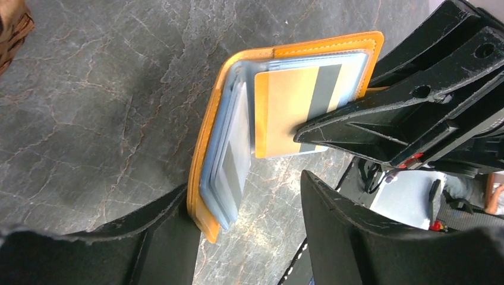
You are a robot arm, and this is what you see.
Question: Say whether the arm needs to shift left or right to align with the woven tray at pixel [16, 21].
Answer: Left

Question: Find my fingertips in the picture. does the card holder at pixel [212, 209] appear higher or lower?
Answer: Lower

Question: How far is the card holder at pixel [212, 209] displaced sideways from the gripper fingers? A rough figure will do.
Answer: Left: 18 mm

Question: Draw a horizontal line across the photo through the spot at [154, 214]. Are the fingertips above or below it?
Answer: Above

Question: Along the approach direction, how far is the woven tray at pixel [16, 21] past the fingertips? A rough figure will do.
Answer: 29 mm

